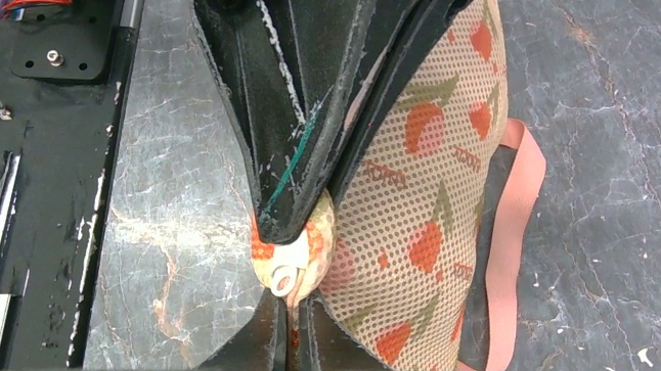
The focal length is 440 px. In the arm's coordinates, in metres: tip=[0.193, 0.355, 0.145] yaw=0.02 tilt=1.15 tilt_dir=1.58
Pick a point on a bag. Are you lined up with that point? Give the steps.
Bag: pixel (396, 279)
Spot straight below the gripper: (294, 290)
Gap right in the image ~ 0.037 m
Gap up in the image ~ 0.005 m
Image right, in the arm's axes = (cos(yaw), sin(yaw)) = (cos(0.02), sin(0.02)) = (1.000, 0.020)
Image up, in the arm's axes = (-sin(yaw), cos(yaw)) = (-0.020, 1.000)
Move = gap right * image right + gap up * image up = 0.037 * (1.000, 0.020) + 0.005 * (-0.020, 1.000) = (0.037, 0.006) m
New position = tip + move = (0.193, 0.355) + (0.037, 0.006) = (0.230, 0.361) m
Distance to move = sqrt(0.037**2 + 0.006**2) = 0.037 m
Lined up (within 0.02 m)? 0.037 >= 0.02, so no
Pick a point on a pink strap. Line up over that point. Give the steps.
Pink strap: pixel (529, 167)
Spot straight below the gripper: (294, 290)
Gap right in the image ~ 0.160 m
Gap up in the image ~ 0.103 m
Image right, in the arm's axes = (cos(yaw), sin(yaw)) = (cos(0.02), sin(0.02)) = (1.000, 0.020)
Image up, in the arm's axes = (-sin(yaw), cos(yaw)) = (-0.020, 1.000)
Move = gap right * image right + gap up * image up = 0.160 * (1.000, 0.020) + 0.103 * (-0.020, 1.000) = (0.158, 0.106) m
New position = tip + move = (0.193, 0.355) + (0.158, 0.106) = (0.351, 0.461) m
Distance to move = sqrt(0.158**2 + 0.106**2) = 0.190 m
Lined up to begin with (within 0.02 m)? 0.190 >= 0.02, so no
